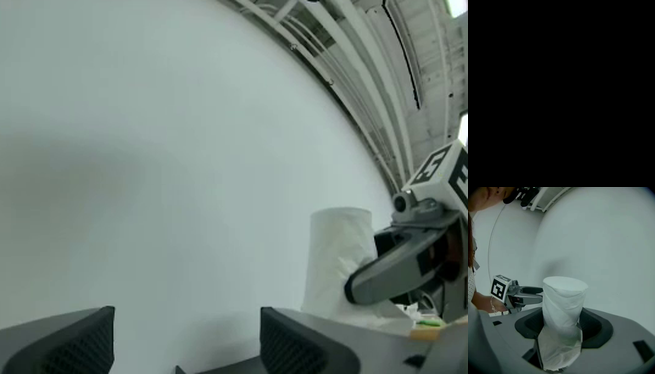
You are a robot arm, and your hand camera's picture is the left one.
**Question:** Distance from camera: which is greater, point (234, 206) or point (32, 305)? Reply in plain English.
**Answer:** Of point (234, 206) and point (32, 305), the more remote from the camera is point (234, 206).

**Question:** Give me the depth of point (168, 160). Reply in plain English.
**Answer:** The z-distance from the camera to point (168, 160) is 18.0 cm.

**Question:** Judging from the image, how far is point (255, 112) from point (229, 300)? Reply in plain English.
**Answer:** The real-world distance between point (255, 112) and point (229, 300) is approximately 28.2 cm.

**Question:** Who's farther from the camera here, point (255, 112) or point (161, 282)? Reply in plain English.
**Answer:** In this photo, of point (255, 112) and point (161, 282), the more distant one is point (255, 112).

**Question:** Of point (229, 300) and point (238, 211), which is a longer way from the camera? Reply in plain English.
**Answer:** Of point (229, 300) and point (238, 211), the one with the larger depth is point (238, 211).

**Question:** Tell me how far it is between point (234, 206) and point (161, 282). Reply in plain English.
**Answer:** Point (234, 206) and point (161, 282) sit about 11.9 cm from each other.

